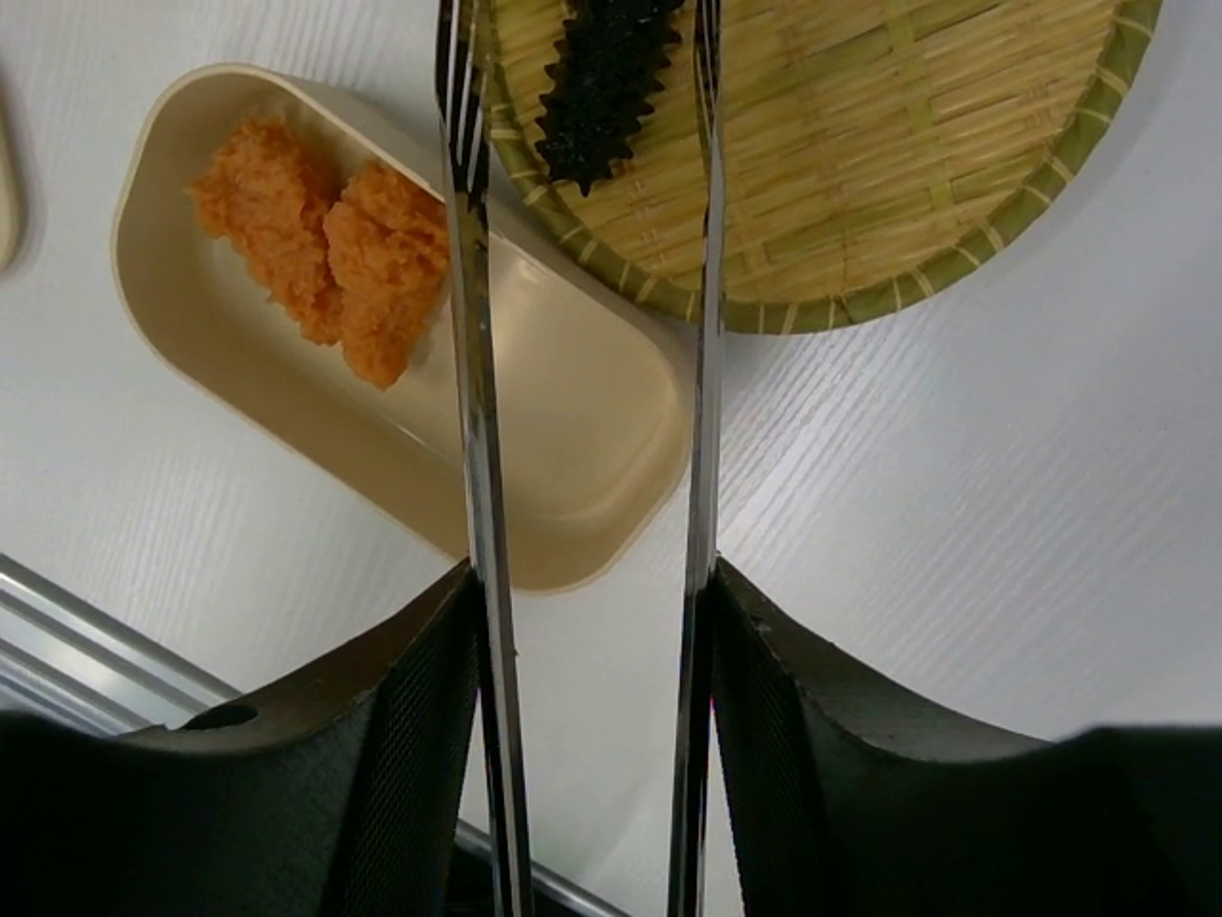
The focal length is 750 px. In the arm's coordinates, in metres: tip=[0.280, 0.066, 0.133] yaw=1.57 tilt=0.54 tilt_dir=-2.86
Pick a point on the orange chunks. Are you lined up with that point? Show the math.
Orange chunks: pixel (325, 230)
Where the gripper would land: (652, 407)
Offset right in the image ~ -0.096 m
Offset up in the image ~ 0.058 m
Image right, in the arm's axes = (cos(yaw), sin(yaw)) = (cos(1.57), sin(1.57)) = (0.001, 1.000)
Image up, in the arm's axes = (-sin(yaw), cos(yaw)) = (-1.000, 0.001)
Move = offset right * image right + offset up * image up = -0.096 * (0.001, 1.000) + 0.058 * (-1.000, 0.001) = (-0.058, -0.096) m
Target = tip + move = (0.280, 0.066) + (-0.058, -0.096) = (0.222, -0.030) m
Distance to move = sqrt((-0.058)**2 + (-0.096)**2) = 0.112 m
Lined up (within 0.02 m)? 0.112 >= 0.02, so no
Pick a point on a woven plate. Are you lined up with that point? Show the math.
Woven plate: pixel (917, 172)
Where the gripper would land: (652, 407)
Offset right in the image ~ 0.074 m
Offset up in the image ~ 0.076 m
Image right, in the arm's axes = (cos(yaw), sin(yaw)) = (cos(1.57), sin(1.57)) = (0.001, 1.000)
Image up, in the arm's axes = (-sin(yaw), cos(yaw)) = (-1.000, 0.001)
Move = offset right * image right + offset up * image up = 0.074 * (0.001, 1.000) + 0.076 * (-1.000, 0.001) = (-0.076, 0.074) m
Target = tip + move = (0.280, 0.066) + (-0.076, 0.074) = (0.204, 0.140) m
Distance to move = sqrt((-0.076)**2 + 0.074**2) = 0.106 m
Lined up (within 0.02 m)? 0.106 >= 0.02, so no
